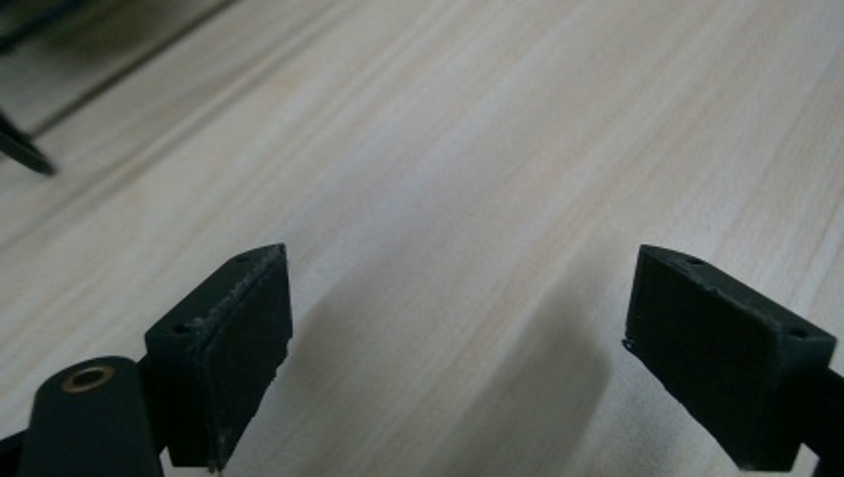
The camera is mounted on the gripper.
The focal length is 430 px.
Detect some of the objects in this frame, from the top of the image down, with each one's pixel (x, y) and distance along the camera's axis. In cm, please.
- black plastic object: [211, 360]; 7.2 cm
- black plastic object: [749, 368]; 7.6 cm
- black plastic object: [90, 418]; 6.0 cm

